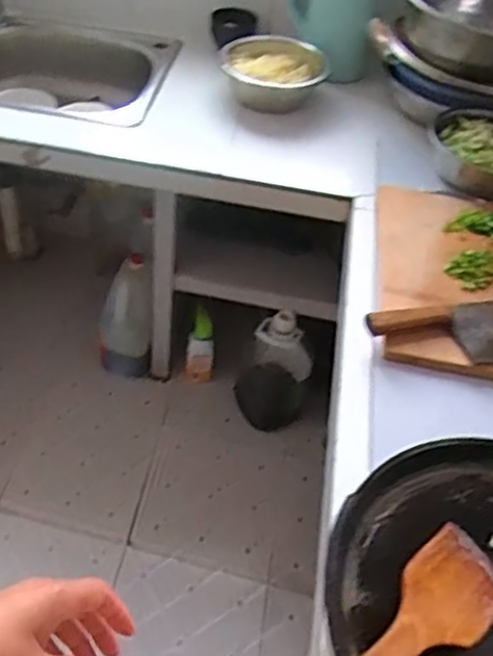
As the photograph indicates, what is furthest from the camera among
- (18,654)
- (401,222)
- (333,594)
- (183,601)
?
(183,601)

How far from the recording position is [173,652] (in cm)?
129.9

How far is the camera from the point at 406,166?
115.9 centimetres

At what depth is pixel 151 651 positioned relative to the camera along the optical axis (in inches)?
50.99

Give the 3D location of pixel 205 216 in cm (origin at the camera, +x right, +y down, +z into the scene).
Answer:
(-8.8, -24.0, 139.5)

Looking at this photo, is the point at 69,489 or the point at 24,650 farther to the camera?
the point at 69,489

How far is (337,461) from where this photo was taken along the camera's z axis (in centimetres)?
79.1

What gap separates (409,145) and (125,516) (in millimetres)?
941

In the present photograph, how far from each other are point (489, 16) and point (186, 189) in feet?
2.02

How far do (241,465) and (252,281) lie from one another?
0.42 metres

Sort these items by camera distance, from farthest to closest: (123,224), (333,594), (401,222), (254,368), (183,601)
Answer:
(123,224)
(254,368)
(183,601)
(401,222)
(333,594)

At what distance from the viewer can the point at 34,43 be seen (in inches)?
54.05

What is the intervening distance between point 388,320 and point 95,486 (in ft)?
2.90

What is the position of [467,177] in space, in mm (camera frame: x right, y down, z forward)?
(348, -243, 1072)

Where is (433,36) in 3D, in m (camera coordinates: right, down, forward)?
(0.306, -0.478, 1.069)

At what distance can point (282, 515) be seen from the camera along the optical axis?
4.823 feet

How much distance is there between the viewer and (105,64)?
143.6 centimetres

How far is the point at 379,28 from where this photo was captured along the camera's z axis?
3.776 ft

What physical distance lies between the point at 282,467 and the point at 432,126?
805 millimetres

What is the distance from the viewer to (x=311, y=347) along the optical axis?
4.926ft

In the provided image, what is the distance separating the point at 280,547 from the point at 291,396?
1.068 ft

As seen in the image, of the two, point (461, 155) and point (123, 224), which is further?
point (123, 224)

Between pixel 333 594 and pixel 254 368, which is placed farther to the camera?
pixel 254 368
